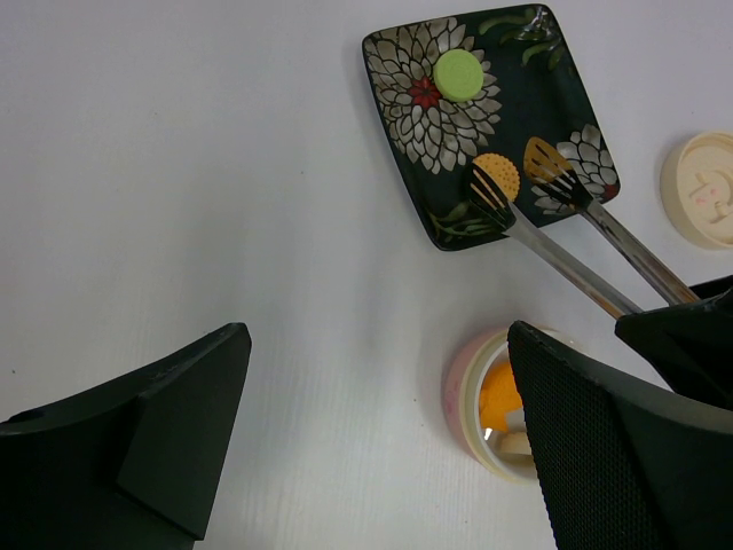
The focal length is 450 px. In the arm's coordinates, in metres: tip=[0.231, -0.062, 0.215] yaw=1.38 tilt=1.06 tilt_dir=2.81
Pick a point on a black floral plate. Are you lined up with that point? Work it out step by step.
Black floral plate: pixel (533, 94)
Where the gripper would land if lowered straight down: (317, 345)
Gap right in the picture ~ 0.189 m
Gap up in the picture ~ 0.223 m
Picture right, in the arm's axes = (cos(yaw), sin(yaw)) = (cos(1.38), sin(1.38)) = (0.190, 0.982)
Picture up, in the arm's axes = (-sin(yaw), cos(yaw)) = (-0.982, 0.190)
Move = gap right * picture right + gap up * picture up = 0.189 * (0.190, 0.982) + 0.223 * (-0.982, 0.190) = (-0.183, 0.228) m
Target = tip + move = (0.231, -0.062) + (-0.183, 0.228) = (0.048, 0.166) m
Length of the move = sqrt((-0.183)**2 + 0.228**2) = 0.292 m
Lined up (within 0.02 m)? 0.292 >= 0.02, so no
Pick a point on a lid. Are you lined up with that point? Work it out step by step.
Lid: pixel (699, 169)
Where the gripper would land if lowered straight down: (317, 345)
Gap right in the picture ~ 0.372 m
Gap up in the picture ~ 0.171 m
Picture right, in the arm's axes = (cos(yaw), sin(yaw)) = (cos(1.38), sin(1.38)) = (0.190, 0.982)
Picture up, in the arm's axes = (-sin(yaw), cos(yaw)) = (-0.982, 0.190)
Move = gap right * picture right + gap up * picture up = 0.372 * (0.190, 0.982) + 0.171 * (-0.982, 0.190) = (-0.097, 0.398) m
Target = tip + move = (0.231, -0.062) + (-0.097, 0.398) = (0.134, 0.336) m
Length of the move = sqrt((-0.097)**2 + 0.398**2) = 0.410 m
Lined up (within 0.02 m)? 0.410 >= 0.02, so no
